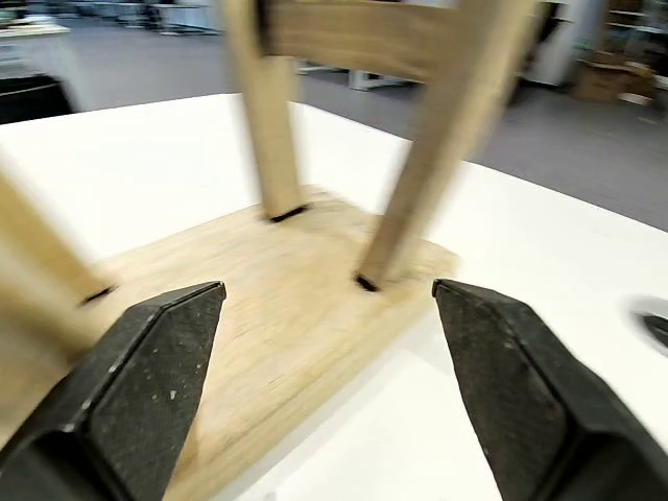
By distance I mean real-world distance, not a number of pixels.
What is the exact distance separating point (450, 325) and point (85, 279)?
185 mm

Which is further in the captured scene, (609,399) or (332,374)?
(332,374)

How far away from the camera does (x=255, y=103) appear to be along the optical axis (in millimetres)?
202

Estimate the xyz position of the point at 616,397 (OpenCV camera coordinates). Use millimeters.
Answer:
(47, 21, 52)

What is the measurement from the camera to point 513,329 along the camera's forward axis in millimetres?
64

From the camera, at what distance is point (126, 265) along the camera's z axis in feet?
0.66

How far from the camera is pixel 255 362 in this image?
0.15 metres

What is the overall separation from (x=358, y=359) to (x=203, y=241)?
139mm

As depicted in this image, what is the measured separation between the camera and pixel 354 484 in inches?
4.74

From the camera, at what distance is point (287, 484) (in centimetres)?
12.0

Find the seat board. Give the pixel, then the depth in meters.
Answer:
(282, 314), 0.169 meters

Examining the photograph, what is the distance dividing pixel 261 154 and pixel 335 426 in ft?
0.58

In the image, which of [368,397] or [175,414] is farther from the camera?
[368,397]

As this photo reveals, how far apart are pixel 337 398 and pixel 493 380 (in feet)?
0.30

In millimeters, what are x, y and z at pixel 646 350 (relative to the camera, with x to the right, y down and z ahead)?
(182, 46, 181)

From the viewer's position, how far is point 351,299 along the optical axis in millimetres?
178

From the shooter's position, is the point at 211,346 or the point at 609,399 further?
the point at 211,346

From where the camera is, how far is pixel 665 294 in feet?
0.71
